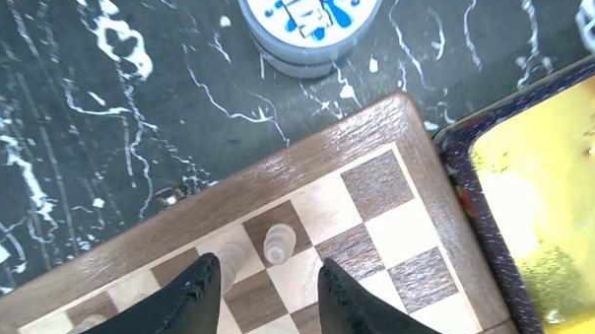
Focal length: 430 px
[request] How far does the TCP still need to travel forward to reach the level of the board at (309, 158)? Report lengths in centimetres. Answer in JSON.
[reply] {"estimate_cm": 9.1}
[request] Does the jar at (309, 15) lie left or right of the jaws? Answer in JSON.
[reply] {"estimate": "right"}
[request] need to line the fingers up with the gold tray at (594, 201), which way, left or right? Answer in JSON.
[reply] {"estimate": "right"}
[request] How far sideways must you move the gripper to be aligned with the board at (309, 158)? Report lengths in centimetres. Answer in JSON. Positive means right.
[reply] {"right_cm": 2.2}
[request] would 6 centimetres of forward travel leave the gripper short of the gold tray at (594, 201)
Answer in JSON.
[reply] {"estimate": true}
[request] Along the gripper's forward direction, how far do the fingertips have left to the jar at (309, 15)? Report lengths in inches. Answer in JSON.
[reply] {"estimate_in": 3.8}
